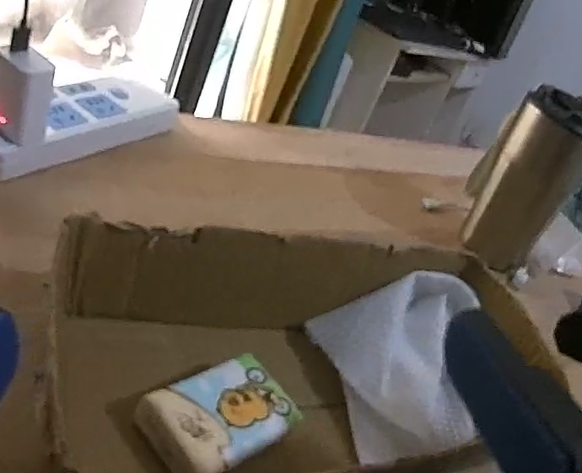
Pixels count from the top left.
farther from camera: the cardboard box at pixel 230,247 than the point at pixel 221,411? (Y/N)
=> Y
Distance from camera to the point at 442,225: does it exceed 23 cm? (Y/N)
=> Y
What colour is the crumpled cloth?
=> White
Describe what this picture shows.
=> An open cardboard box holding a small block in a printed wrapper and a crumpled white cloth sits on a table, with a metallic tumbler and a power strip nearby.
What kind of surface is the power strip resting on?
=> It is resting on a light brown tabletop.
